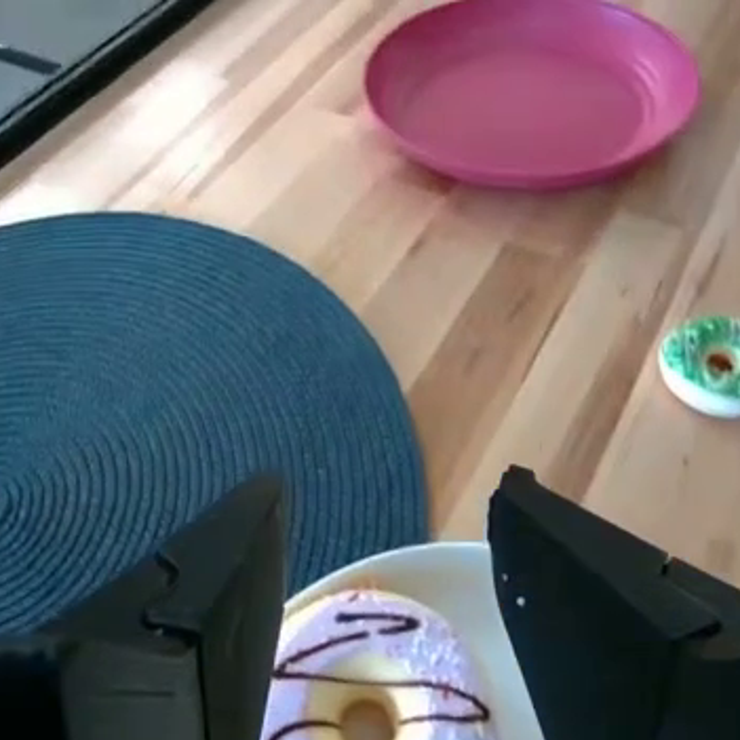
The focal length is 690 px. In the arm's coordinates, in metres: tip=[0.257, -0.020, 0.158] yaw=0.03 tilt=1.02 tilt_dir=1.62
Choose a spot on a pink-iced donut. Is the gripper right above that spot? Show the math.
Pink-iced donut: at (363, 686)
Spot straight below the gripper: (385, 720)
Error right in the picture ≈ -0.007 m
Error up in the picture ≈ 0.010 m
Picture right, in the arm's axes = (cos(yaw), sin(yaw)) = (cos(0.03), sin(0.03)) = (1.000, 0.030)
Picture up, in the arm's axes = (-sin(yaw), cos(yaw)) = (-0.030, 1.000)
Move = error right × picture right + error up × picture up = -0.007 × (1.000, 0.030) + 0.010 × (-0.030, 1.000) = (-0.007, 0.010) m
Target = tip + move = (0.257, -0.020) + (-0.007, 0.010) = (0.250, -0.010) m
Distance to move = √((-0.007)² + 0.010²) = 0.012 m
Lined up (within 0.02 m)? 0.012 < 0.02, so yes
